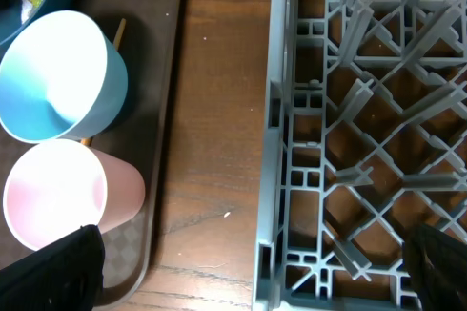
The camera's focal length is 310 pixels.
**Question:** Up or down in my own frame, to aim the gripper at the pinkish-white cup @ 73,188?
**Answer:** Down.

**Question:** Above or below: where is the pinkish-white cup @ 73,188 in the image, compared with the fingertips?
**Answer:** Above.

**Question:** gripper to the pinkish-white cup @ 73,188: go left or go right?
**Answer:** Left.

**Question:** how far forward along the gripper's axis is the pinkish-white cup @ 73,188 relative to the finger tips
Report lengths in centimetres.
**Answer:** 14.4 centimetres.

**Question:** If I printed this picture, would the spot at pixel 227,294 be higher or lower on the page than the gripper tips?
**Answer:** Lower.

